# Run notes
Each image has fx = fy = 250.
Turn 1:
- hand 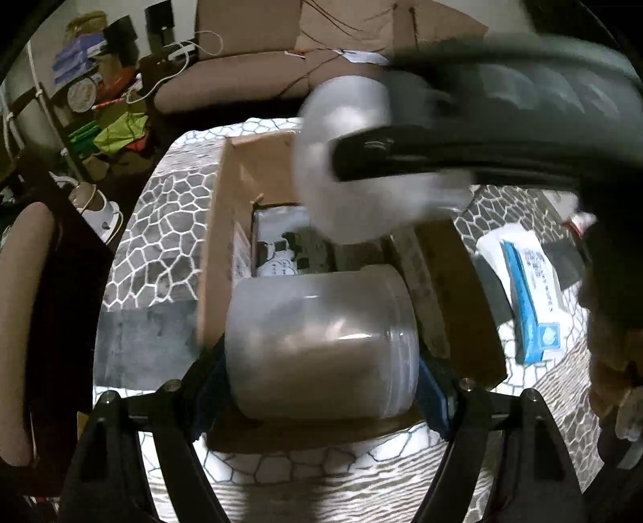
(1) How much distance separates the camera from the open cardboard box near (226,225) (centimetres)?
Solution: 15.7 cm
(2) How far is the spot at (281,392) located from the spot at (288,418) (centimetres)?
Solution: 1.5 cm
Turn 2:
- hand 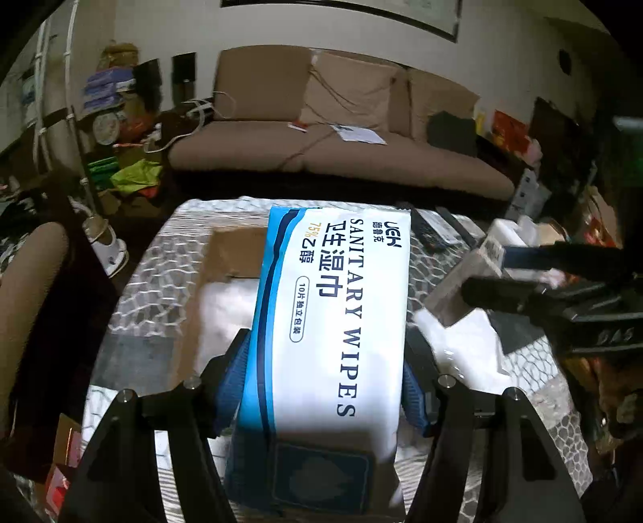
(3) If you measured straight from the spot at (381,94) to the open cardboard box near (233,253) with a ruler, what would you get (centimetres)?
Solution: 137.7 cm
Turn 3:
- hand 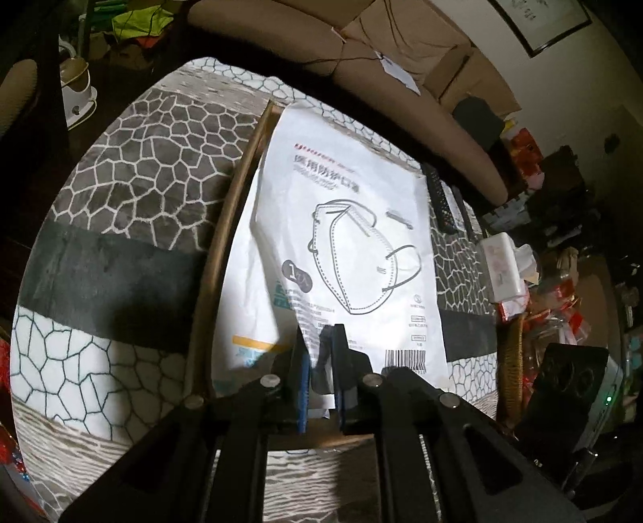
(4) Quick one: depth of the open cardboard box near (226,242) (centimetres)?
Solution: 11.1 cm
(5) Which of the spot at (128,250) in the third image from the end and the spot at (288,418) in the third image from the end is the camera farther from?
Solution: the spot at (128,250) in the third image from the end
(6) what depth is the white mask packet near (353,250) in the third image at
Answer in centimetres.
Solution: 14.8 cm
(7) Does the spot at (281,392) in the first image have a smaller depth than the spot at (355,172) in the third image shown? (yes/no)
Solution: yes
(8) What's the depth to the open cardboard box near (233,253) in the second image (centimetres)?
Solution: 32.7 cm
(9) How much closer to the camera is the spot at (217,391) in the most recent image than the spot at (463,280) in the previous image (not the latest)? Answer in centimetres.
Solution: 2.9 cm
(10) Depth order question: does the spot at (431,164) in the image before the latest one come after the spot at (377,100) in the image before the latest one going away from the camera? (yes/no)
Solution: no
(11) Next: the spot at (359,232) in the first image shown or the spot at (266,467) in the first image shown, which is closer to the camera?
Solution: the spot at (359,232) in the first image shown
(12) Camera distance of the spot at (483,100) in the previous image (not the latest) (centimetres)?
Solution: 134.3 cm
